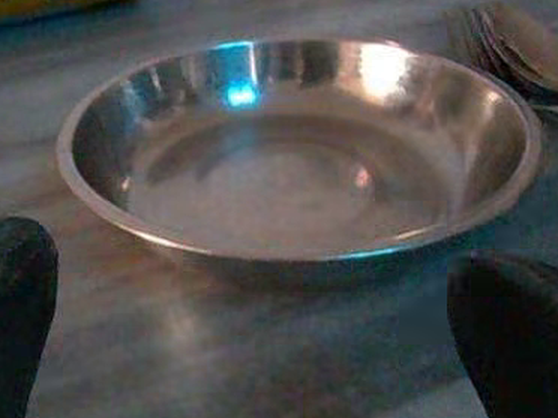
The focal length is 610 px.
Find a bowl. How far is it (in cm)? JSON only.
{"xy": [305, 161], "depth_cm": 23.3}
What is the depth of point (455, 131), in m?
0.222
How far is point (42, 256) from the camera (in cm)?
9.3
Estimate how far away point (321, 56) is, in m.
0.259
